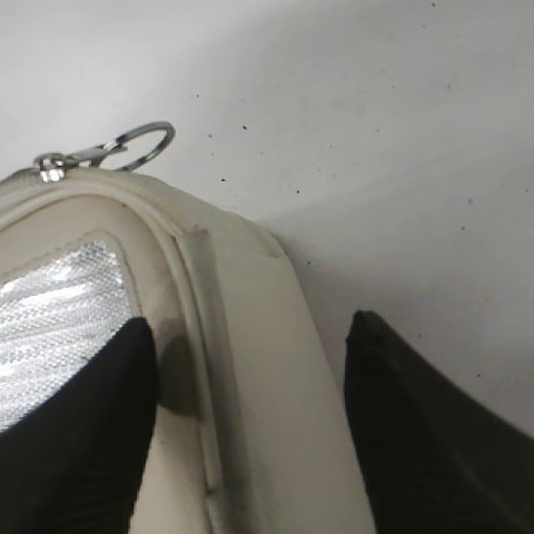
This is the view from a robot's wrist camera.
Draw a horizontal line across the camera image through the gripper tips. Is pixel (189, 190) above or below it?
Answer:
Above.
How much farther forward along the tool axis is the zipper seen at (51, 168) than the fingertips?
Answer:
3.3 centimeters.
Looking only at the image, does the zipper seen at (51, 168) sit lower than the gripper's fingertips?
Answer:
No.
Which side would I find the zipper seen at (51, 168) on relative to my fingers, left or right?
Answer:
Left.
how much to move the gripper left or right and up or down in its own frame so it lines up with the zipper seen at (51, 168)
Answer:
Left: 4.9 centimeters, up: 3.5 centimeters.
